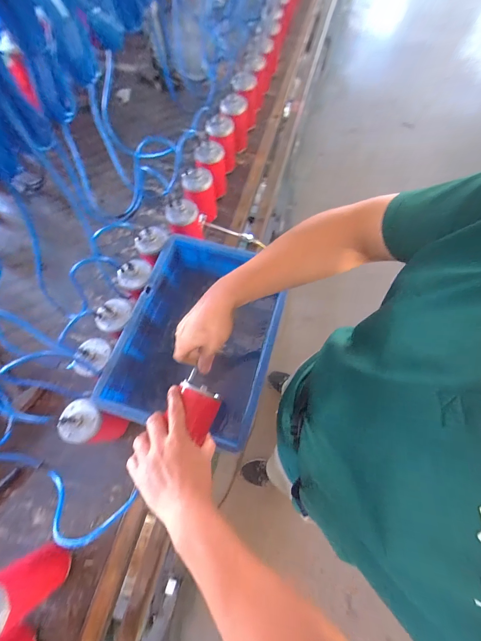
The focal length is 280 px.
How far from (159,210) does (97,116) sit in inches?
10.16

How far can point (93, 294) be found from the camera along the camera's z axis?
0.764 m

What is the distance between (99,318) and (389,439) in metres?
0.541

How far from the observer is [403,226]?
0.325m

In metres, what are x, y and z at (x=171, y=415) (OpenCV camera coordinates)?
(-0.101, 0.141, 0.412)

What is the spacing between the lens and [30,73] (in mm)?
462

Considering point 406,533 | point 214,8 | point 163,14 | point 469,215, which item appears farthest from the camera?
point 214,8

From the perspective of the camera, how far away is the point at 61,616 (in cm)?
51.2

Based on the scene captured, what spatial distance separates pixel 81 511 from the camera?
1.872ft

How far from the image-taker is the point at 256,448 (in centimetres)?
130.8

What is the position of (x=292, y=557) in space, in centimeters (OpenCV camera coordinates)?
(21.6, 98.1, 115.7)

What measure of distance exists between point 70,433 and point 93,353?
0.144m

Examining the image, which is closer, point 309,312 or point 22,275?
point 22,275

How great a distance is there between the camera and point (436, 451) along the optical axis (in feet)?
0.697

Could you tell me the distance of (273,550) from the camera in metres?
1.163

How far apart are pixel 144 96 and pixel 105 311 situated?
37.38 inches

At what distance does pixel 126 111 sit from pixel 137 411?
1.155 meters

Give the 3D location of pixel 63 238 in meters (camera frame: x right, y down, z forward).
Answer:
(-0.504, -0.234, 0.798)

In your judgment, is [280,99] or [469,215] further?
[280,99]

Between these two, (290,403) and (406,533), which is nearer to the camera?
(406,533)

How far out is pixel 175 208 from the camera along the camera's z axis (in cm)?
66.3

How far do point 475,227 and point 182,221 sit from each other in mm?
575

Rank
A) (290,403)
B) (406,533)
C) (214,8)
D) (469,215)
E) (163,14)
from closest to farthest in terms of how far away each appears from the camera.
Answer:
(406,533) → (469,215) → (290,403) → (163,14) → (214,8)
